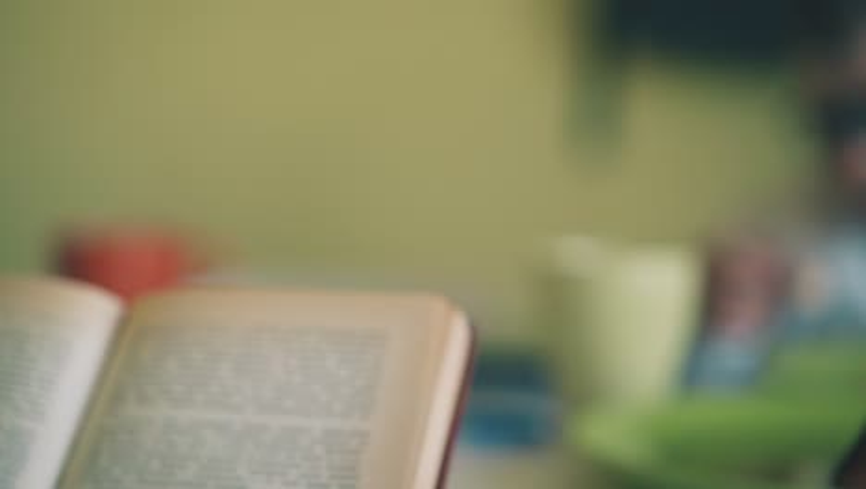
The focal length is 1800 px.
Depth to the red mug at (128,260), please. 114.3 cm
